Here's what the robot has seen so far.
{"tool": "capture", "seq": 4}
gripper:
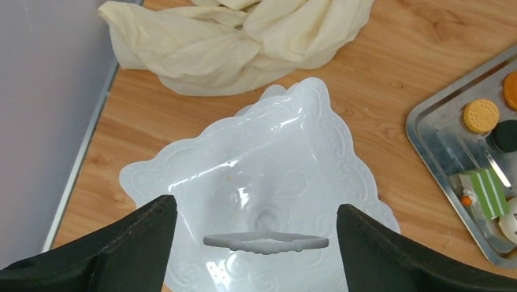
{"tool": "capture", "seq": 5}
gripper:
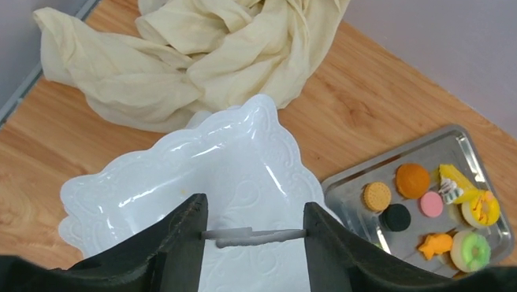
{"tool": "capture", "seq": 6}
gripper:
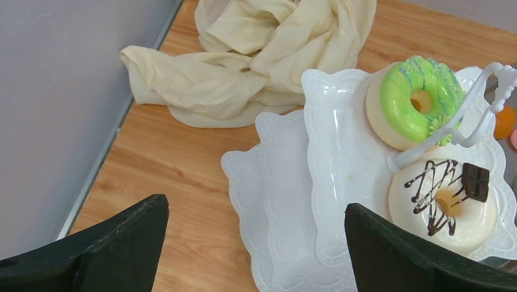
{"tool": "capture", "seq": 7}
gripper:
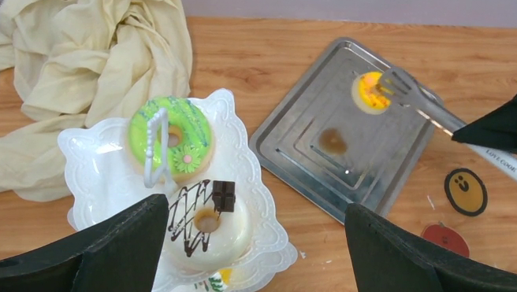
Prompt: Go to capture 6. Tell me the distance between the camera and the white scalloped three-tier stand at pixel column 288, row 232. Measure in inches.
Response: 13.4 inches

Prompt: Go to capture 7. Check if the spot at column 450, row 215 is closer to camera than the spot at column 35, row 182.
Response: no

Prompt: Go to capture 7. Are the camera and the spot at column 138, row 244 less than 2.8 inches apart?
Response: no

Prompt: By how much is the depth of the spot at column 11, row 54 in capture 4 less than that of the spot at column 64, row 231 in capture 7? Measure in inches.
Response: 4.9 inches

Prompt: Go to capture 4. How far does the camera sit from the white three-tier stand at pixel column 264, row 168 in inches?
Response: 8.6 inches

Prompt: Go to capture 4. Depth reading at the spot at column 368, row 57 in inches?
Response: 19.8 inches

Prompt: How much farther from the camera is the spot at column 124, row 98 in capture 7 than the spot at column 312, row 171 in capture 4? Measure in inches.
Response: 10.2 inches

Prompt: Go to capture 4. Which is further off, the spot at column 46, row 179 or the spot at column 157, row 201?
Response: the spot at column 46, row 179

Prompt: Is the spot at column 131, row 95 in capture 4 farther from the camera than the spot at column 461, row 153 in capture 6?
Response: yes

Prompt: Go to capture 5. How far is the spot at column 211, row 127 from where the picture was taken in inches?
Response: 8.8 inches

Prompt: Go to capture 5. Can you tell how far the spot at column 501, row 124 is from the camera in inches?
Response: 26.5 inches

